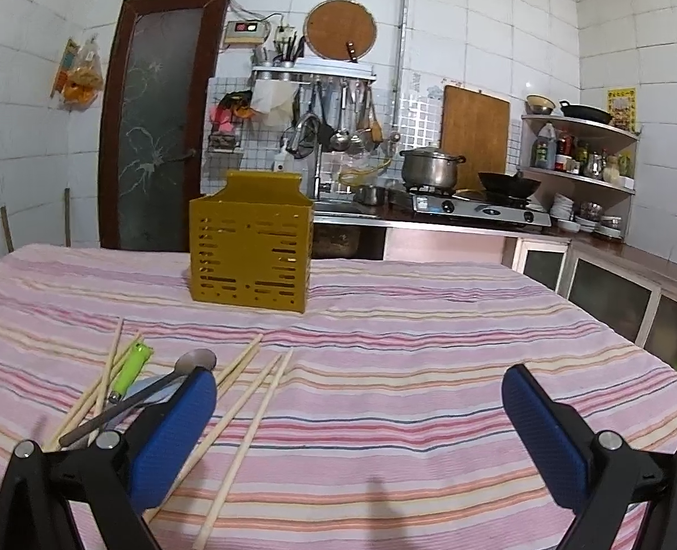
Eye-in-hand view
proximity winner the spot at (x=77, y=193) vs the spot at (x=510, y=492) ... spot at (x=510, y=492)
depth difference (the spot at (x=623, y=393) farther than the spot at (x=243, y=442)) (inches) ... 1.4
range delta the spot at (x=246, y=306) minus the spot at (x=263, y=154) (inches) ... -45.8
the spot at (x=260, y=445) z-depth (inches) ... 8.2
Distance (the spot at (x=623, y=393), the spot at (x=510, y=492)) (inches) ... 7.5
